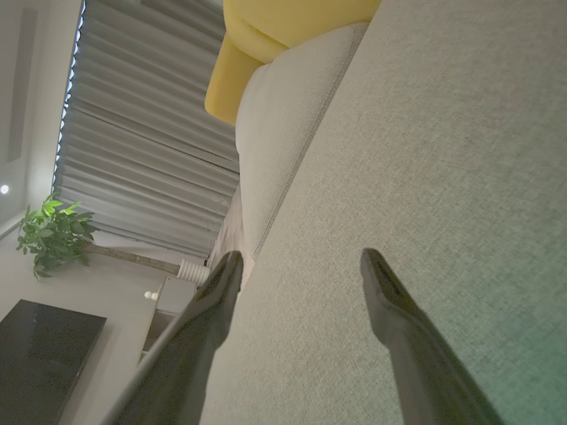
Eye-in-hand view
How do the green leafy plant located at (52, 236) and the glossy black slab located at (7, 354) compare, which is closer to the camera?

The glossy black slab is the nearer one.

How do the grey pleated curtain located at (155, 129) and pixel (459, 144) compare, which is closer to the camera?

Pixel (459, 144) is the nearer one.

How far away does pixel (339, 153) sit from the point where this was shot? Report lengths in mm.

Approximately 286mm.

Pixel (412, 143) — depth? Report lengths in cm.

18.8cm from the camera.

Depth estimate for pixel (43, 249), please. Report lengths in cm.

Roughly 287.6cm.

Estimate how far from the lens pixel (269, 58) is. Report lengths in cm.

187.6cm or so.

